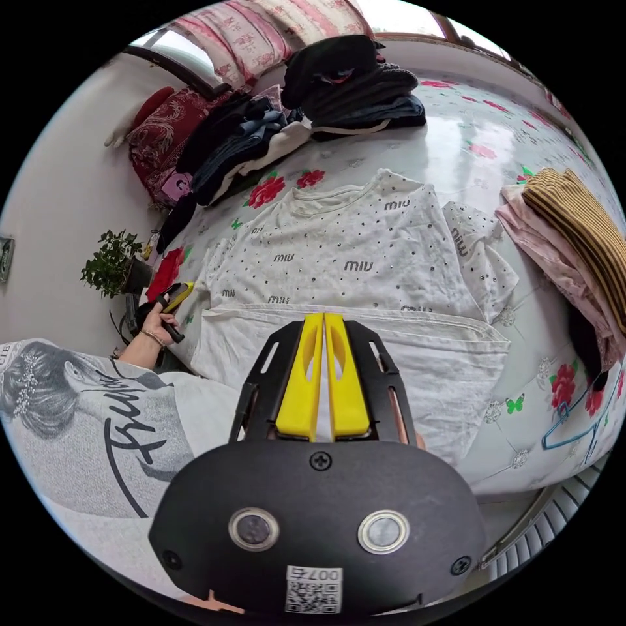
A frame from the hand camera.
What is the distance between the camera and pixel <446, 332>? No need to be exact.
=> roughly 24 centimeters
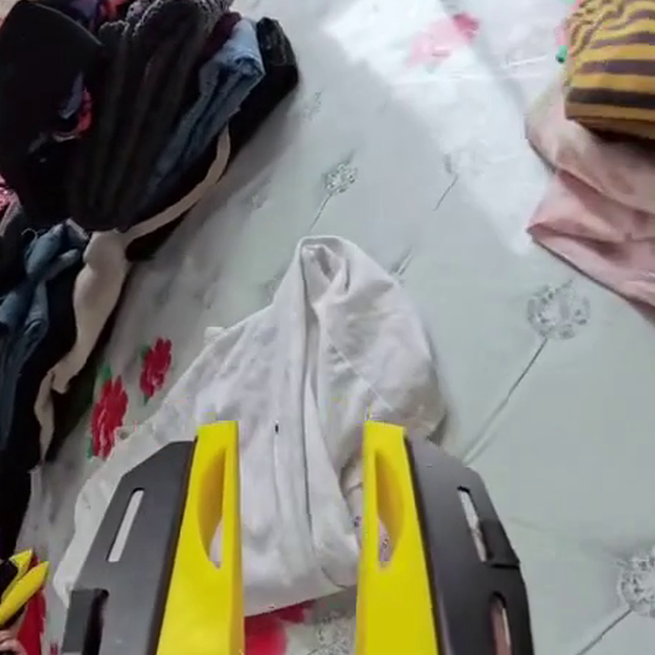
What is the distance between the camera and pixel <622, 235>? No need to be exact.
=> roughly 21 centimeters
